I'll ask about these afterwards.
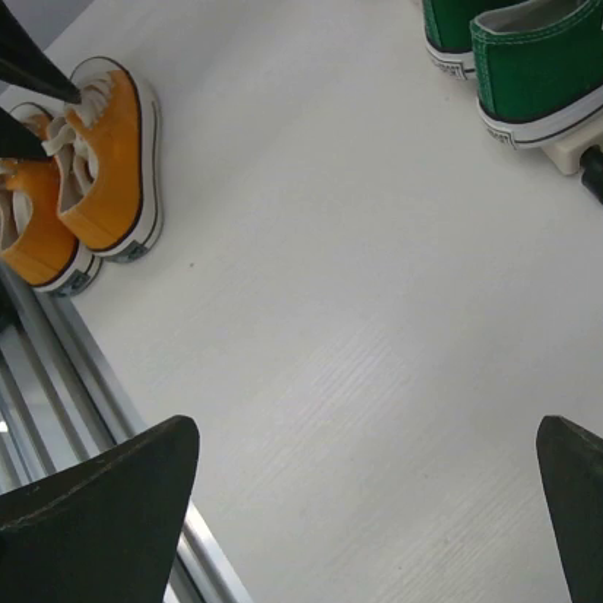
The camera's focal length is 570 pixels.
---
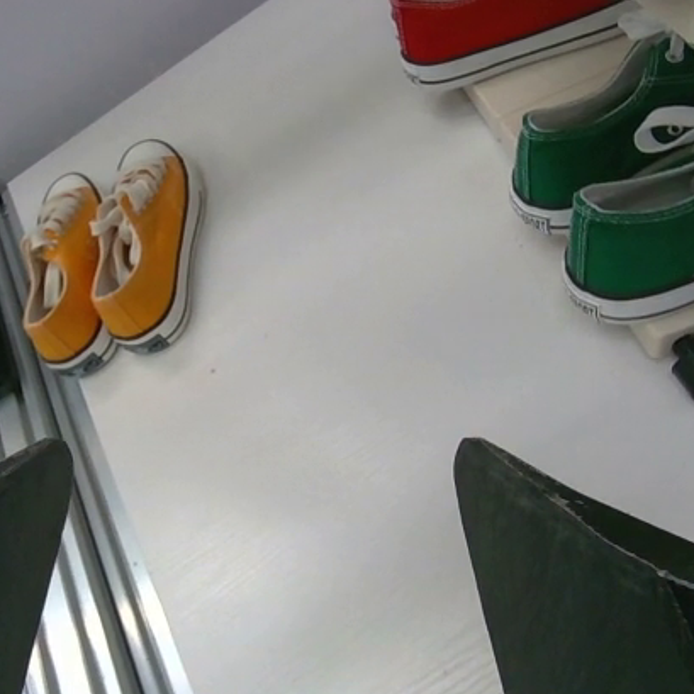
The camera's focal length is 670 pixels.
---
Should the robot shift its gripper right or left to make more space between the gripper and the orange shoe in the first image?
right
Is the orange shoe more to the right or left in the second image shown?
left
